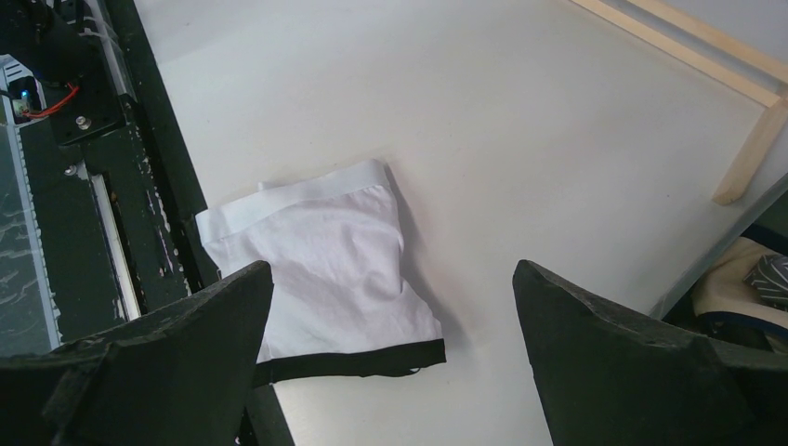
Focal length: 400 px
Operator: Which is closer to your fingertips, the striped cloth at [767, 278] or the white cloth at [316, 225]? Tell me briefly.
Robot: It's the white cloth that's closer.
